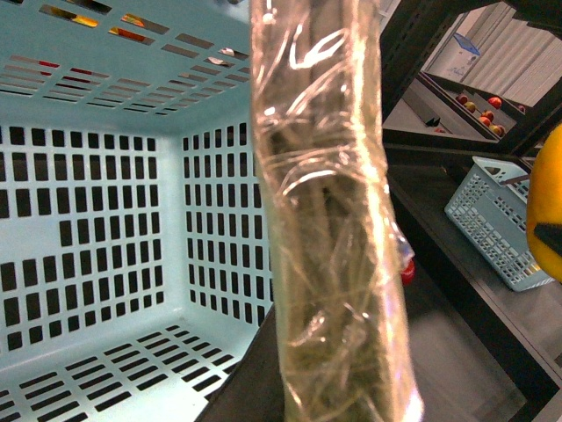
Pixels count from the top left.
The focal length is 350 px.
Operator: Judging by depth only, is the spot at pixel (406, 17) nearer to the viewer than the spot at pixel (479, 195)? Yes or no?
Robot: yes
Operator: How far back from the lens is the spot at pixel (186, 116)? Roughly is fine.
Robot: 0.30 metres from the camera.
Operator: distance from camera to the spot at pixel (149, 229)? Roughly is fine.
Robot: Roughly 0.33 metres from the viewpoint.
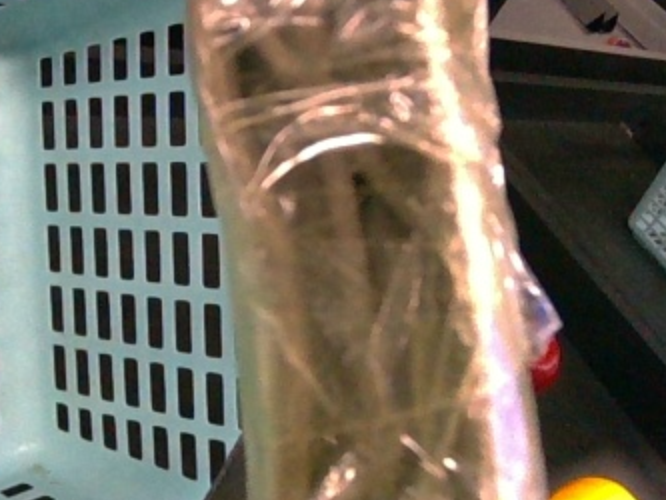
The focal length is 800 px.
Operator: Judging by depth only, is the spot at pixel (665, 257) nearer to the viewer than the spot at pixel (73, 351)? Yes or no?
Robot: no
Operator: How far back from the lens is the spot at pixel (77, 257)? Roughly is fine.
Robot: 0.31 metres from the camera.
Operator: distance from camera to the spot at pixel (7, 263)? Roughly is fine.
Robot: Roughly 0.32 metres from the viewpoint.
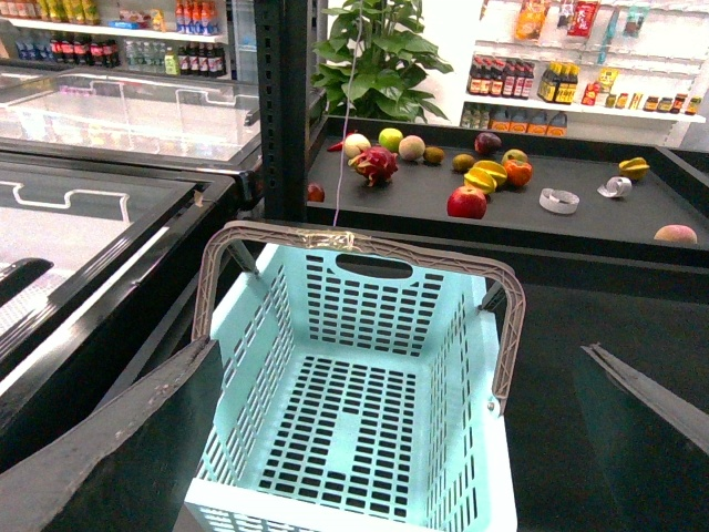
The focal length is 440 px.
Operator: Judging by depth only, is the spot at pixel (485, 388) nearer to the viewer than the spot at pixel (434, 285)? Yes or no?
Robot: yes
Operator: How far back from the lens is the spot at pixel (598, 186)? Roughly is fine.
Robot: 1.41 metres from the camera.
Operator: distance from camera to the spot at pixel (482, 135)? Roughly is fine.
Robot: Roughly 1.55 metres from the viewpoint.
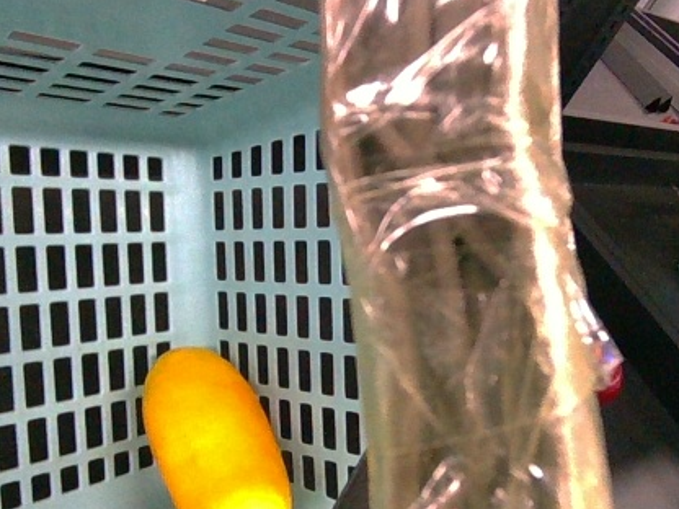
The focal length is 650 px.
Operator: Judging by depth only, is the spot at pixel (315, 455) nearer to the viewer than the spot at pixel (129, 271)? Yes or no?
Robot: yes
Operator: How far back from the lens is the spot at pixel (129, 172)? Roughly is fine.
Robot: 0.35 metres from the camera.
Operator: distance from camera to the spot at pixel (234, 248)? Roughly is fine.
Robot: Roughly 0.32 metres from the viewpoint.
